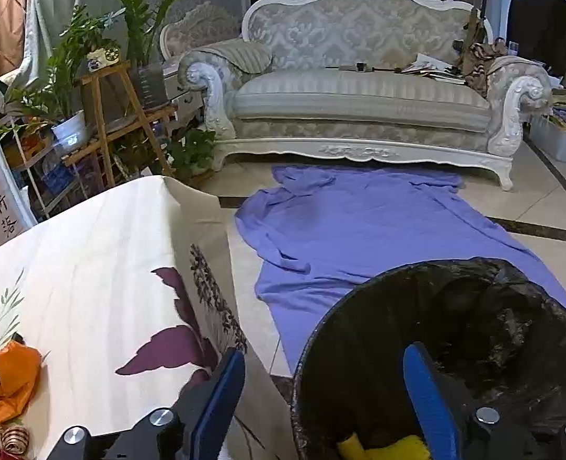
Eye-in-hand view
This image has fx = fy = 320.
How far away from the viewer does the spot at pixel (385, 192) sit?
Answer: 138.3 centimetres.
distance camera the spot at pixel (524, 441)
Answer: 4.7 centimetres.
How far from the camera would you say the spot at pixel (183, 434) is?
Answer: 6.7 centimetres.
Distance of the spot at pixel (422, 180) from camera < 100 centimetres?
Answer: No.
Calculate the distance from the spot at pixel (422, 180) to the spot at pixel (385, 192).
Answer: 23.2 centimetres.
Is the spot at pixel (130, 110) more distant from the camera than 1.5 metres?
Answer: No.
